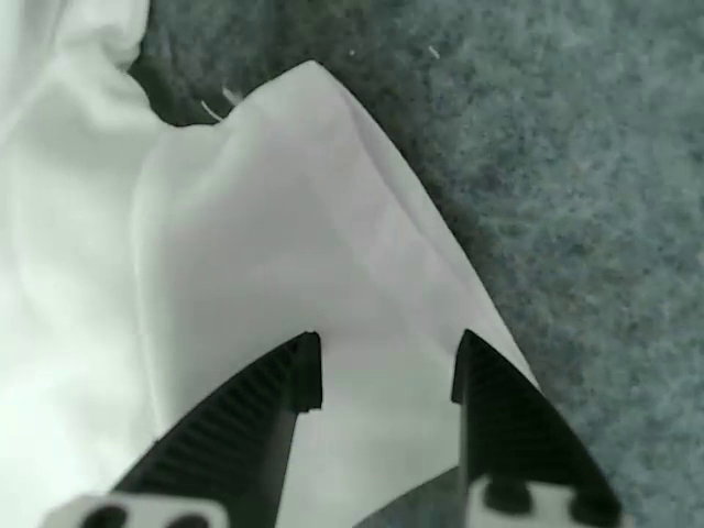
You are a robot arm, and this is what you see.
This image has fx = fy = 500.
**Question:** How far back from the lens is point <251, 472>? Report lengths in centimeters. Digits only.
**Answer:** 10.2

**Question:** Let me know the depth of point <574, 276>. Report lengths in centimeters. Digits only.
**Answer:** 12.8

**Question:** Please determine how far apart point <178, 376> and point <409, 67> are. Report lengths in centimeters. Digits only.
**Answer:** 10.0

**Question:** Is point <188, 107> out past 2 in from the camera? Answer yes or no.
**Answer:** yes

